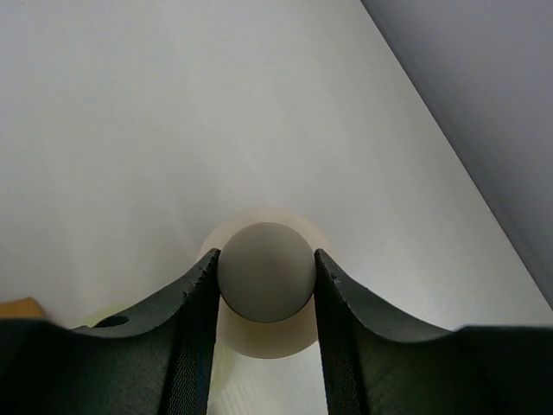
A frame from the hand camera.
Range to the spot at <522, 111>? about 264 mm
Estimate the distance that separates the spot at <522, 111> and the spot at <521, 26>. about 62 mm
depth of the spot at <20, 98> about 341 mm
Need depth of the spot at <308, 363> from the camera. about 262 mm
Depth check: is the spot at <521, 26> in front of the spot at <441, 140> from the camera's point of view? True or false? true
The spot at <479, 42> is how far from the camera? about 278 mm
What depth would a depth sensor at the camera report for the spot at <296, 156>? about 313 mm
